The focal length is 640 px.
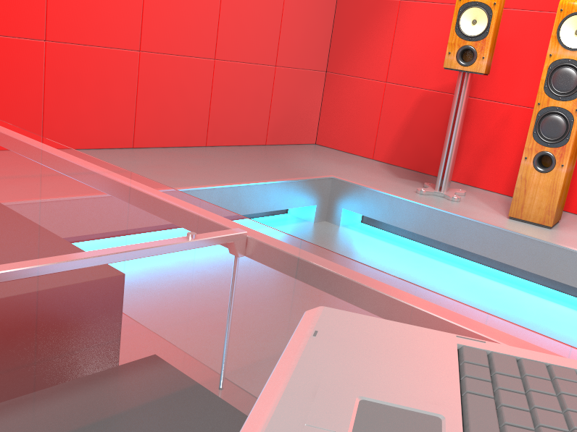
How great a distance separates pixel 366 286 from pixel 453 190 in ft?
9.68

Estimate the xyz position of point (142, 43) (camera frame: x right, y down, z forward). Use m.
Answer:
(-0.74, -0.87, 3.31)

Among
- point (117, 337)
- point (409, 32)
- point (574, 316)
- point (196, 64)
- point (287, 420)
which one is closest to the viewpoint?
point (287, 420)

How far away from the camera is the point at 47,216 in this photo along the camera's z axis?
2.18 ft

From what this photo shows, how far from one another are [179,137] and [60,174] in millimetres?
2845

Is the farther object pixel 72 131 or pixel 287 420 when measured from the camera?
pixel 72 131

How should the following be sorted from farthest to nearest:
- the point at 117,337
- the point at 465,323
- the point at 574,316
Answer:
the point at 574,316, the point at 465,323, the point at 117,337

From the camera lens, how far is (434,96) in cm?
386

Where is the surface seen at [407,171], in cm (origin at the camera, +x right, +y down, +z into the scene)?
(73, -27, 394)

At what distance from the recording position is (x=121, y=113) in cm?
333

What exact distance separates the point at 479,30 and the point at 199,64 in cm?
150

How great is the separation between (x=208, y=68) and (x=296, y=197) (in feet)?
3.17

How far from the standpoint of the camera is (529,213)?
298 cm

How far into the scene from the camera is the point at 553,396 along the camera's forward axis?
0.39 meters

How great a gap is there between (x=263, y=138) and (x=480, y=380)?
380 cm

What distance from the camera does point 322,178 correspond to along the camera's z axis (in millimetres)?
3385

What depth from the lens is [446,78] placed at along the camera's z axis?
3.80 metres

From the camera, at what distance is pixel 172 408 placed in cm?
36

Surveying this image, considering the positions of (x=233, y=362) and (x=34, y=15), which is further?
(x=34, y=15)

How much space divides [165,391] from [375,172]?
3.45 metres

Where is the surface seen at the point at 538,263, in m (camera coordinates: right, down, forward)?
(1.08, 0.21, 2.73)

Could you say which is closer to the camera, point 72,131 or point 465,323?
point 465,323

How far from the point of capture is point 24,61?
9.51 feet
